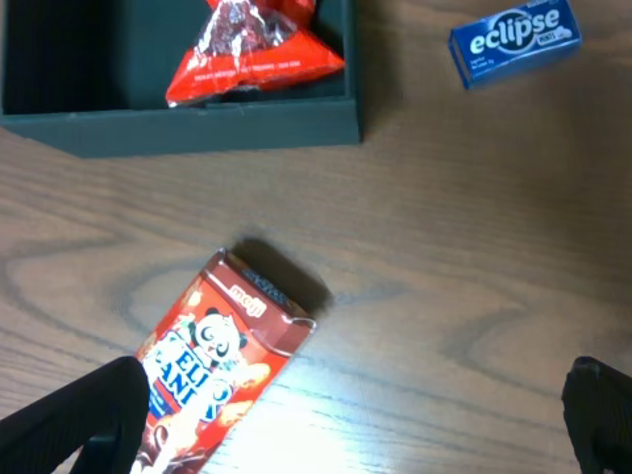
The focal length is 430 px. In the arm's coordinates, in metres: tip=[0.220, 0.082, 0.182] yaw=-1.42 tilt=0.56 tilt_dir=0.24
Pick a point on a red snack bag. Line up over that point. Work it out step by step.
Red snack bag: pixel (254, 53)
Where the gripper would land: (370, 324)
Gap right in the image ~ -0.068 m
Gap up in the image ~ 0.161 m
Image right, in the arm's axes = (cos(yaw), sin(yaw)) = (cos(-1.42), sin(-1.42)) = (0.150, -0.989)
Image up, in the arm's axes = (-sin(yaw), cos(yaw)) = (0.989, 0.150)
Move = gap right * image right + gap up * image up = -0.068 * (0.150, -0.989) + 0.161 * (0.989, 0.150) = (0.149, 0.091) m
New position = tip + move = (0.220, 0.082) + (0.149, 0.091) = (0.369, 0.173) m
Length of the move = sqrt(0.149**2 + 0.091**2) = 0.175 m
Already lined up (within 0.02 m)? 0.175 >= 0.02, so no
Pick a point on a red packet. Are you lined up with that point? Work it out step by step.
Red packet: pixel (233, 329)
Where the gripper would land: (370, 324)
Gap right in the image ~ -0.077 m
Gap up in the image ~ 0.000 m
Image right, in the arm's axes = (cos(yaw), sin(yaw)) = (cos(-1.42), sin(-1.42)) = (0.150, -0.989)
Image up, in the arm's axes = (-sin(yaw), cos(yaw)) = (0.989, 0.150)
Move = gap right * image right + gap up * image up = -0.077 * (0.150, -0.989) + 0.000 * (0.989, 0.150) = (-0.012, 0.076) m
New position = tip + move = (0.220, 0.082) + (-0.012, 0.076) = (0.208, 0.158) m
Length of the move = sqrt((-0.012)**2 + 0.076**2) = 0.077 m
Lined up (within 0.02 m)? 0.077 >= 0.02, so no
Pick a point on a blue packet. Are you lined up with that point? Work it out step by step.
Blue packet: pixel (518, 40)
Where the gripper would land: (370, 324)
Gap right in the image ~ 0.096 m
Gap up in the image ~ 0.185 m
Image right, in the arm's axes = (cos(yaw), sin(yaw)) = (cos(-1.42), sin(-1.42)) = (0.150, -0.989)
Image up, in the arm's axes = (-sin(yaw), cos(yaw)) = (0.989, 0.150)
Move = gap right * image right + gap up * image up = 0.096 * (0.150, -0.989) + 0.185 * (0.989, 0.150) = (0.197, -0.067) m
New position = tip + move = (0.220, 0.082) + (0.197, -0.067) = (0.417, 0.015) m
Length of the move = sqrt(0.197**2 + (-0.067)**2) = 0.208 m
Lined up (within 0.02 m)? 0.208 >= 0.02, so no
